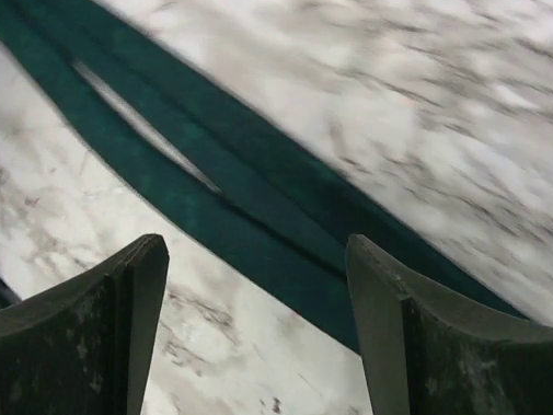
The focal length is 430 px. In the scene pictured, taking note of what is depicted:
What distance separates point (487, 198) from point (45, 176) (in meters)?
0.279

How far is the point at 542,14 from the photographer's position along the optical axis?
17.3cm

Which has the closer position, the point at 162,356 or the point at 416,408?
the point at 416,408

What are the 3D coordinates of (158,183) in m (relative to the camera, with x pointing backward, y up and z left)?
(-0.257, 0.015, 0.071)

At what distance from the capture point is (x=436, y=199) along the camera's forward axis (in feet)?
0.661

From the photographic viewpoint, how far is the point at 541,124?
0.590 feet

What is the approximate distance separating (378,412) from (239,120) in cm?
16.4

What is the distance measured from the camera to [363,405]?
0.766 feet

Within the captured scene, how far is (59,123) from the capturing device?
0.933ft

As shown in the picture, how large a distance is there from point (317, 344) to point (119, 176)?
0.158 metres

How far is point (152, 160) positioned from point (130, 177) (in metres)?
0.021

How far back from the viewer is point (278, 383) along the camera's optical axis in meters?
0.251

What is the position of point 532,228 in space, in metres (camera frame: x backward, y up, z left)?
(-0.188, -0.009, -0.112)

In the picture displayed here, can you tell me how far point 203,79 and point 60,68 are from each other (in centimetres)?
10.9

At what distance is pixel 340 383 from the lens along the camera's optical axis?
0.236 m

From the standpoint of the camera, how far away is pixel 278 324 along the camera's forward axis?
0.803 feet

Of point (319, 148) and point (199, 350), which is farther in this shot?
point (199, 350)

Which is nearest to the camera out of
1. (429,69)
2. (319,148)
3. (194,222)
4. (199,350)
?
(429,69)

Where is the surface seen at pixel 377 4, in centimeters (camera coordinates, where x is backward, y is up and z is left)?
(-19.6, 9.5, -4.7)

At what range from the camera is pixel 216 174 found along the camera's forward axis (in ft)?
0.795

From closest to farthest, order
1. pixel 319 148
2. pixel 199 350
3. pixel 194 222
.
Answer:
pixel 319 148 → pixel 194 222 → pixel 199 350

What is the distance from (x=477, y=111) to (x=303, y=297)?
0.411 ft
